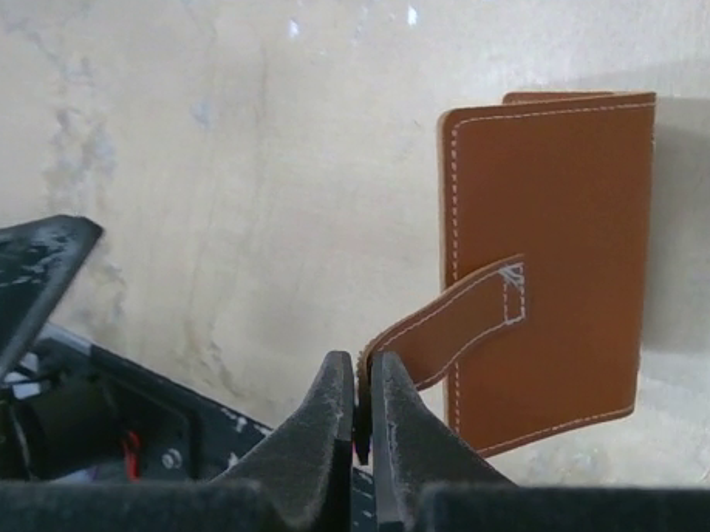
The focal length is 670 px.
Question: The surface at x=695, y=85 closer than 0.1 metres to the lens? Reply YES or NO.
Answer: NO

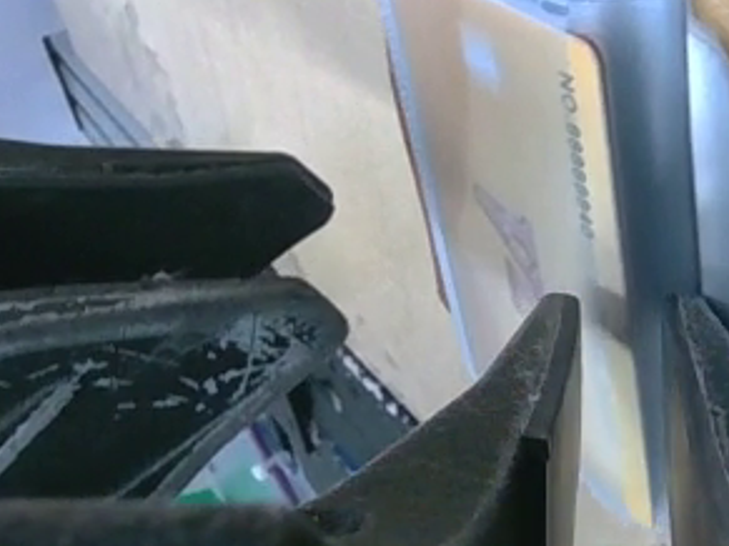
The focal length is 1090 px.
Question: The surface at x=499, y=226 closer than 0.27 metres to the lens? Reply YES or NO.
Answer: YES

